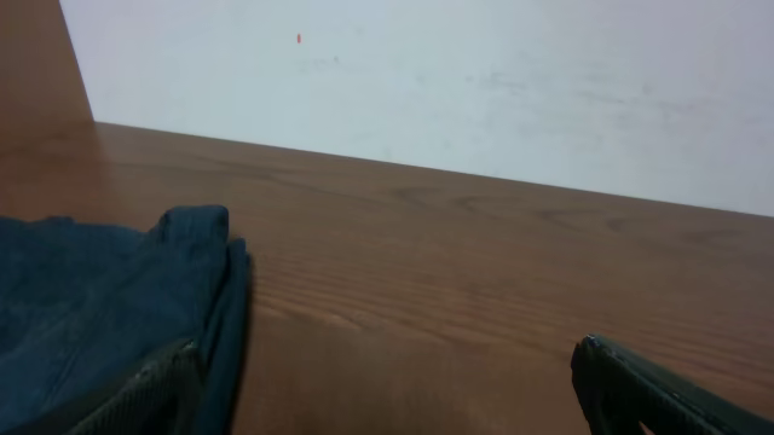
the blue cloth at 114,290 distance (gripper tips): 258 millimeters
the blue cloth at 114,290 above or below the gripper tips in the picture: above
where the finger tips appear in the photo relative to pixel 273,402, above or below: above
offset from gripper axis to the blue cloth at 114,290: left: 190 millimeters; down: 91 millimeters
